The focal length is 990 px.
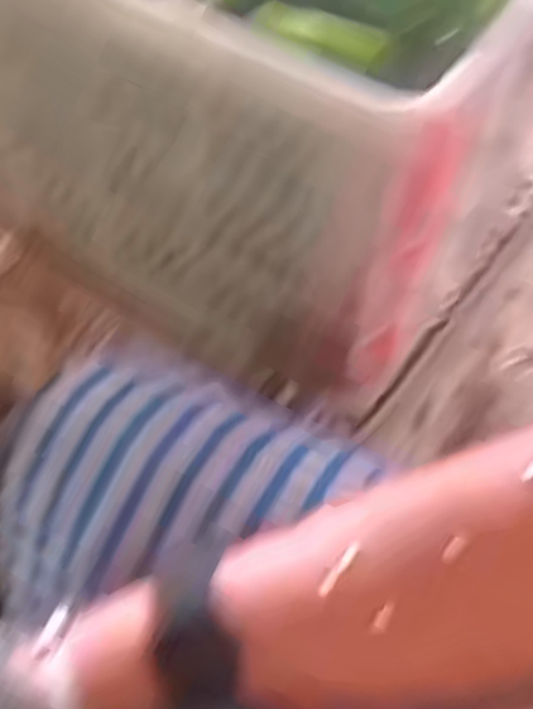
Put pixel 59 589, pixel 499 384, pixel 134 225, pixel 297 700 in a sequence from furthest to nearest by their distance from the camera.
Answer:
pixel 499 384, pixel 134 225, pixel 59 589, pixel 297 700

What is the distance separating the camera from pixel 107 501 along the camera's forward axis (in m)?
0.473

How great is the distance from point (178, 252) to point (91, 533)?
244 mm

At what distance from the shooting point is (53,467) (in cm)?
49.8

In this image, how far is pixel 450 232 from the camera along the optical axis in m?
0.650

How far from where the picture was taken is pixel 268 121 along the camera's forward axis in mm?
511

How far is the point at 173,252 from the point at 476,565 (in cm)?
36.7

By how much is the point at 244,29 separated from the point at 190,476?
21.9 cm

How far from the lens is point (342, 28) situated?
19.35 inches

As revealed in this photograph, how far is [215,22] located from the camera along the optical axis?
47.7 cm

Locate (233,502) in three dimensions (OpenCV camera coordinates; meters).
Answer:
(-0.016, 0.067, 0.471)

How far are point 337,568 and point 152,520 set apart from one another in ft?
0.446

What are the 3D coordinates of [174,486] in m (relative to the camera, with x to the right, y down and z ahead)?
(-0.043, 0.060, 0.472)

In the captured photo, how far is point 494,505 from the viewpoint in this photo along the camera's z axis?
355 millimetres

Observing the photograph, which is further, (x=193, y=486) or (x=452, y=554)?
(x=193, y=486)

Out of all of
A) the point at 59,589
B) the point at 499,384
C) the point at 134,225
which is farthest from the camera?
the point at 499,384

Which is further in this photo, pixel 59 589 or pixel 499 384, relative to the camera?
pixel 499 384

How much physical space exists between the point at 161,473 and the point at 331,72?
207mm

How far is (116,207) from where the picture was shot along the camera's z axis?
0.674 meters

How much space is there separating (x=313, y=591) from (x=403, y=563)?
0.032 metres

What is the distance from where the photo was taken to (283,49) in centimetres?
47.2

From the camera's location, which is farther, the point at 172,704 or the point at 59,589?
the point at 59,589

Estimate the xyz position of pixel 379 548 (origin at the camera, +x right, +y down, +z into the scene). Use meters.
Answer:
(0.038, 0.065, 0.354)
